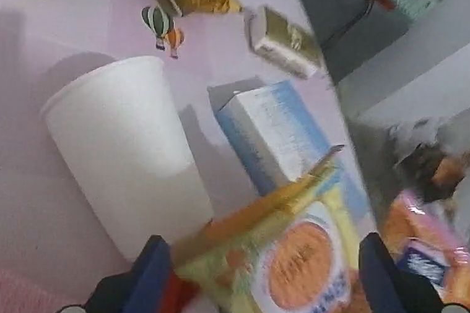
<question>How long would the small box located at (283, 41) be if I held it up to a ruler? Reply in plain English. If it isn't there, say 'can't see it'.</question>
<answer>Based on the photo, the length of the small box located at (283, 41) is estimated at 9.9 centimeters.</answer>
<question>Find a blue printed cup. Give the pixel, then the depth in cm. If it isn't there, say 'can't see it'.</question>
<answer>can't see it</answer>
<question>Locate a blue-white carton with one point. If it isn't there, say 'can't see it'.</question>
<answer>(283, 131)</answer>
<question>Point to a white paper cup, then give the depth in cm. If it isn't there, say 'can't see it'.</question>
<answer>(129, 137), 16.4 centimeters</answer>
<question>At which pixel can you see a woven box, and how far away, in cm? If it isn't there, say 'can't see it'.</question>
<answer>can't see it</answer>
